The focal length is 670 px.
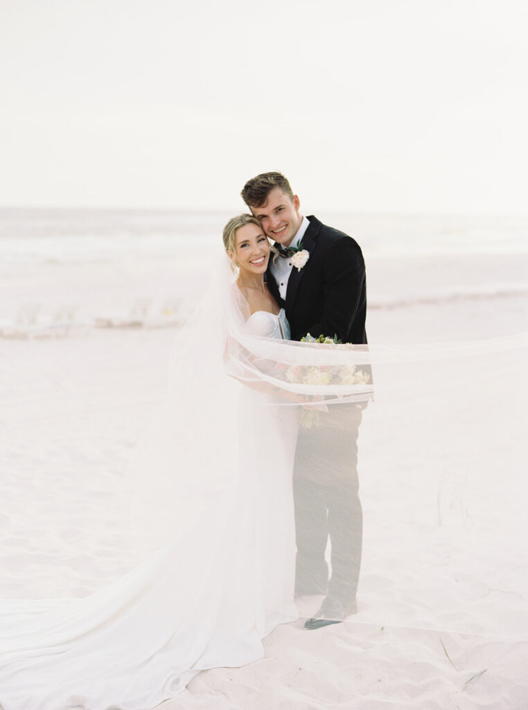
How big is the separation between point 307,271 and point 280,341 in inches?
12.9

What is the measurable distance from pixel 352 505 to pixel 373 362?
63 cm

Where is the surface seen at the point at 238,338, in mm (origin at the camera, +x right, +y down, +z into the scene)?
(-109, -70, 2906)

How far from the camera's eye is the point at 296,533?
2.98 meters

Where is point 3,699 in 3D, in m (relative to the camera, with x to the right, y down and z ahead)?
(-0.97, 1.28, 2.50)

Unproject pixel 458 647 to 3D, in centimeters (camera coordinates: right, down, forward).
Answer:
(84, 126, 290)

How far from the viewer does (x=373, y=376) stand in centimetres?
288

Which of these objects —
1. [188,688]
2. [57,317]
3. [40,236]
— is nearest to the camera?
[188,688]

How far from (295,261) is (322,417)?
26.8 inches

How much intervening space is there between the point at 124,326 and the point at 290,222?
922 cm

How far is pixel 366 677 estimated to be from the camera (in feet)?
8.90

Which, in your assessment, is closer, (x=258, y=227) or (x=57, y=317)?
(x=258, y=227)

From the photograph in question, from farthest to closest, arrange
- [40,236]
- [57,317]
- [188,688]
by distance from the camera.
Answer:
1. [40,236]
2. [57,317]
3. [188,688]

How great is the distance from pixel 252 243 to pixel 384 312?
11412mm

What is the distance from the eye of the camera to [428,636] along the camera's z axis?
2988mm

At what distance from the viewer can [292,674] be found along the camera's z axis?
8.90 feet

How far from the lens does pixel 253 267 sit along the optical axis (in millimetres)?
2932

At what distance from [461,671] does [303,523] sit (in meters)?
0.86

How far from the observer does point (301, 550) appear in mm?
2959

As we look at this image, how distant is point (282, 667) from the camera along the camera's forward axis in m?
2.75

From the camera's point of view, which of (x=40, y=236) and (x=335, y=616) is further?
(x=40, y=236)

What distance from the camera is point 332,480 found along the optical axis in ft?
9.57
